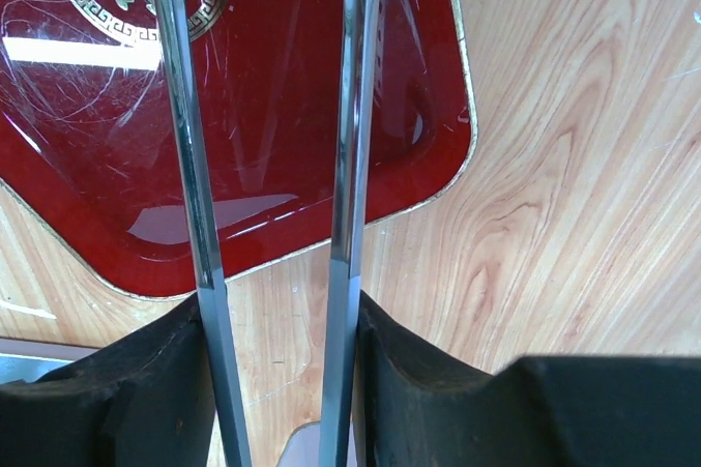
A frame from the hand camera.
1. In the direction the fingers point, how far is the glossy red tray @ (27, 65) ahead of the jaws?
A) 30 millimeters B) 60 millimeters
B)
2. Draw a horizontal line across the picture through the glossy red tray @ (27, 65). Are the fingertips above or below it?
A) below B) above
A)
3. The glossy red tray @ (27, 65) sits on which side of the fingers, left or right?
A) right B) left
B)
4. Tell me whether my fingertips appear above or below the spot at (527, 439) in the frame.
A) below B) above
B)
